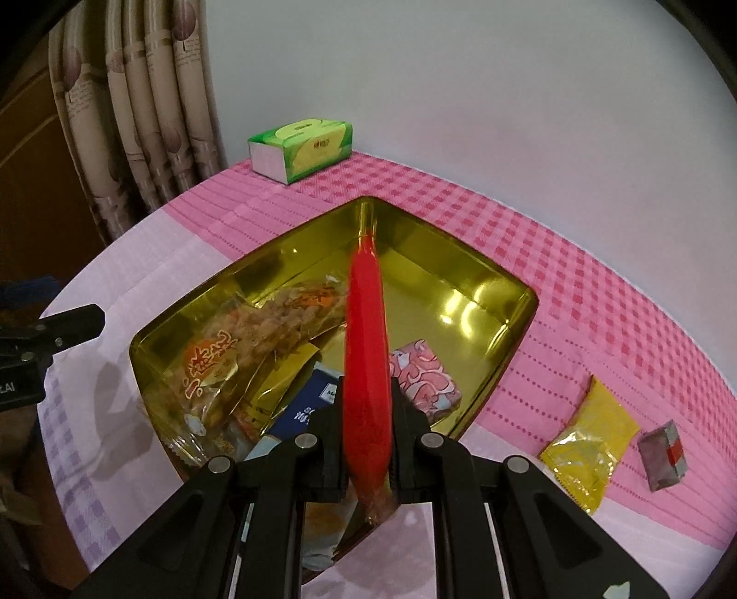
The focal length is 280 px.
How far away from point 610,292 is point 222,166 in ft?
3.189

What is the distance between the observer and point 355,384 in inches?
3.18

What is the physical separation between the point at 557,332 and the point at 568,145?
9.22 inches

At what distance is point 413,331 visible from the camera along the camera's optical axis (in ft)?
0.699

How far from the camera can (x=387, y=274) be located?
0.809 feet

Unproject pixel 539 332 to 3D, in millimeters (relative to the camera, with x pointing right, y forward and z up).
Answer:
(151, 217, -17)

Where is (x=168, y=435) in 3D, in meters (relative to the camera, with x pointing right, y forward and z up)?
(-0.100, 0.108, -0.061)

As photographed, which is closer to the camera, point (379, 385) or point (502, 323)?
point (379, 385)

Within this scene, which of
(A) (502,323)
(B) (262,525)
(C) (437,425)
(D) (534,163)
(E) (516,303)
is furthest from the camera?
(D) (534,163)

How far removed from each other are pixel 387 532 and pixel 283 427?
3.44 inches

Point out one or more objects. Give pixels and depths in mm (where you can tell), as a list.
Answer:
- yellow snack packet (591, 437): 142 mm
- green tissue box (302, 147): 328 mm
- small grey wrapped sweet (663, 453)
- open gold tin (460, 272): 222 mm
- pink-and-lilac checked cloth (575, 295): 247 mm

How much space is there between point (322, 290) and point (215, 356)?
0.308 ft

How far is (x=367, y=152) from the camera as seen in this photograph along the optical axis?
0.426m

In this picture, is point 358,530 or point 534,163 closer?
point 358,530

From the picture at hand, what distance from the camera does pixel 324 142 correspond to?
1.152 feet

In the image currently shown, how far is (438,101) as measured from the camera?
30.1cm

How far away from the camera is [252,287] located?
0.207 meters

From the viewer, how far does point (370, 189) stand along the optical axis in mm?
347
